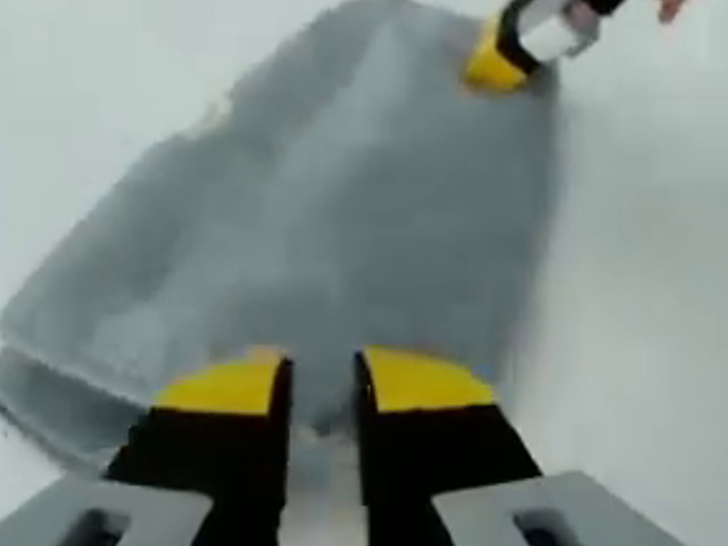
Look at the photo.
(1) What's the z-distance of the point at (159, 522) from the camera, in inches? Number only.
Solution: 2.4
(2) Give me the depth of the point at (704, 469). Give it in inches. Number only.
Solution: 6.2
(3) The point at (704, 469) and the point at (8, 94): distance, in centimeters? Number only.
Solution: 30.8
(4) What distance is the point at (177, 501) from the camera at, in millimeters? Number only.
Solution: 66
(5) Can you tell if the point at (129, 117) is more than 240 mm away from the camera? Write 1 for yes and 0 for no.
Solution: 0
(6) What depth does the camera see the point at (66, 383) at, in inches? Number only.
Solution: 4.9
